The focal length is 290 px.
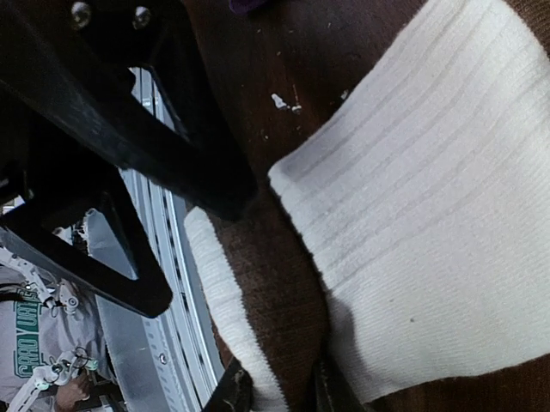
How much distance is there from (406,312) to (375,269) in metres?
0.014

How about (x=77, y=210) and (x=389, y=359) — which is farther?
(x=77, y=210)

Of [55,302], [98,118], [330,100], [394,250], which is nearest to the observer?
[98,118]

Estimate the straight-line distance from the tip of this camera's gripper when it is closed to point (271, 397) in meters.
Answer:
0.025

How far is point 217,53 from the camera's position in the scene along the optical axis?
5.44 inches

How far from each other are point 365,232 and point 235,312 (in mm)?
41

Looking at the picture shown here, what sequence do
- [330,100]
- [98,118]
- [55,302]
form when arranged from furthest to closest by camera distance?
[55,302] → [330,100] → [98,118]

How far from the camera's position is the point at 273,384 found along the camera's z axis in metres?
0.067

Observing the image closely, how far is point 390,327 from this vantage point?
0.222ft

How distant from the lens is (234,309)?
0.076m

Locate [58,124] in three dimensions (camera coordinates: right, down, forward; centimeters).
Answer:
(-4.8, -1.7, 4.9)

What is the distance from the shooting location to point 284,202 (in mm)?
90

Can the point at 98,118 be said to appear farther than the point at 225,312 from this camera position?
No

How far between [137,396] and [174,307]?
0.294 metres

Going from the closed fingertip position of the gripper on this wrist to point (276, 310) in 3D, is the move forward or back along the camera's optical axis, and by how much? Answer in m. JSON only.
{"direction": "back", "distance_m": 0.017}

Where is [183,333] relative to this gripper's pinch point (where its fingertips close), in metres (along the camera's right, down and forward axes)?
(-0.068, 0.035, 0.090)

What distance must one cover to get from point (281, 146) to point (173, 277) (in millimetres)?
129

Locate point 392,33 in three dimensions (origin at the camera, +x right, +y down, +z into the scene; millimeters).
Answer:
(33, -50, 71)

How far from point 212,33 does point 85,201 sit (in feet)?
0.363

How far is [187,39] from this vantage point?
2.94 inches

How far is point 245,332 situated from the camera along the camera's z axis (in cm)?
7.3

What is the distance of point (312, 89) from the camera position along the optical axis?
0.311 ft

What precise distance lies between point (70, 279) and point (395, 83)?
0.126m

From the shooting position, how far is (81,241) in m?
0.717

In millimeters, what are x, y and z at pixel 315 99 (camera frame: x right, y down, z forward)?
(12, -35, 94)

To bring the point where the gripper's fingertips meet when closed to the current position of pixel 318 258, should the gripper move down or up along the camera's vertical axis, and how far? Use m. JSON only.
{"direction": "up", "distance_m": 0.039}
